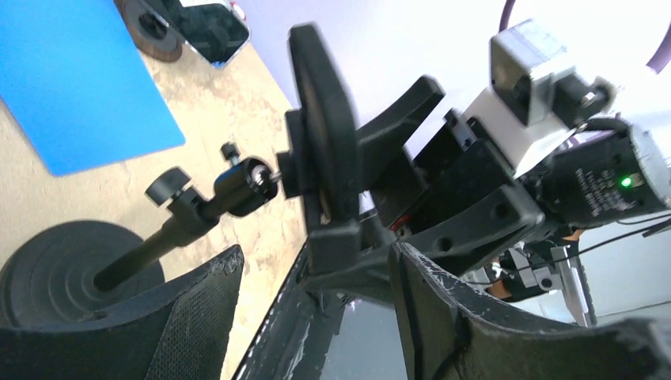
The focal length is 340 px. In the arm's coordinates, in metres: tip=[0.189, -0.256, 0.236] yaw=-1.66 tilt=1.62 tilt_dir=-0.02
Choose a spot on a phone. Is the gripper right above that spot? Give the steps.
Phone: at (208, 25)
Where the gripper would land: (70, 368)
Offset right in the picture ≈ -0.082 m, ignoring height (the point only appears right of the landing spot because of the viewpoint)
Offset up in the picture ≈ 0.358 m
Picture right, in the arm's axes = (cos(yaw), sin(yaw)) = (cos(-1.66), sin(-1.66)) = (-0.089, -0.996)
Picture up, in the arm's axes = (-sin(yaw), cos(yaw)) = (0.996, -0.089)
Move = offset right × picture right + offset up × picture up = -0.082 × (-0.089, -0.996) + 0.358 × (0.996, -0.089) = (0.364, 0.050) m
Target = tip + move = (0.189, -0.256) + (0.364, 0.050) = (0.553, -0.206) m
Length of the move = √(0.364² + 0.050²) = 0.367 m
Lined up (within 0.02 m)? 0.367 ≥ 0.02, so no
